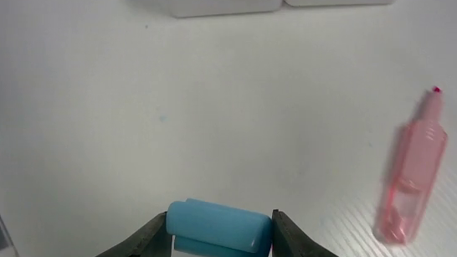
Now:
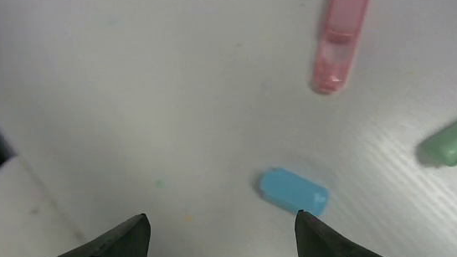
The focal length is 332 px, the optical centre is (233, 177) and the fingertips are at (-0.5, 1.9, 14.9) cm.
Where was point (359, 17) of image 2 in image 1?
[432, 174]
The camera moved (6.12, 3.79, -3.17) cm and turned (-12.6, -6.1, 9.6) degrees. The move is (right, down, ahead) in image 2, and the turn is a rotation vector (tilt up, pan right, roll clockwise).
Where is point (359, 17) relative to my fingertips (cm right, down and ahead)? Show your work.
Same point in image 1: (432, 174)
Lens distortion: small
With the camera's turn undone = (432, 174) rotated by (12.6, 6.1, -9.6) degrees = (483, 56)
Disparity in x = 483 − 359 = 124 px
Pixels from centre = 483 − 233 = 250 px
Depth = (focal length × move right − pixels from centre × move ahead) / disparity = (332 × 6.12 − 250 × (-3.17)) / 124 = (2031.84 − (-792.5)) / 124 = 2824.34 / 124 = 22.8 cm
Right of the camera = (x − centre x) × depth / focal length = (359 − 233) × 22.8 / 332 = 8.7 cm
Down from the camera = (y − centre y) × depth / focal length = (17 − 177) × 22.8 / 332 = -11.0 cm
Offset = (right, down, depth) − fingertips = (8.7, -11.0, 22.8) − (-0.5, 1.9, 14.9) = (9.2, -12.9, 7.9) cm
Would the fingertips close on that exact spot? no
